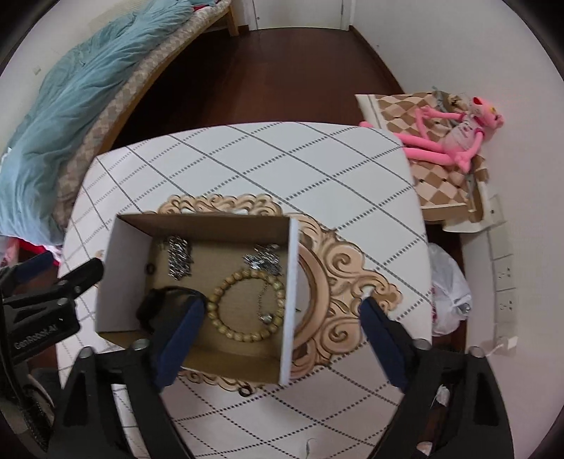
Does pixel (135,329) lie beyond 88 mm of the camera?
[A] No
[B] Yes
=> B
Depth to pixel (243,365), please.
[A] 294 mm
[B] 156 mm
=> B
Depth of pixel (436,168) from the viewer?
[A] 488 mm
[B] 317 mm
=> A
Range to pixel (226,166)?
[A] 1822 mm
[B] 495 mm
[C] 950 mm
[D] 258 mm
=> D
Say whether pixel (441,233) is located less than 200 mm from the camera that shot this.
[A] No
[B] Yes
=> A
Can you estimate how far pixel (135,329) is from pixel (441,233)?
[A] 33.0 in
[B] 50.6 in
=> A
